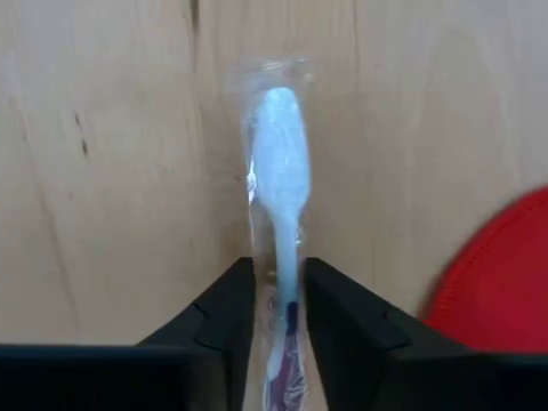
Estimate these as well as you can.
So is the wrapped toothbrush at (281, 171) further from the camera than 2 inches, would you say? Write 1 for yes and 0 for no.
1
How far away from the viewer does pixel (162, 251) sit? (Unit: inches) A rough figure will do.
4 inches
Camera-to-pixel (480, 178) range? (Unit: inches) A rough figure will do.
5 inches
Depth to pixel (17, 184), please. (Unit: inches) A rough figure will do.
4 inches
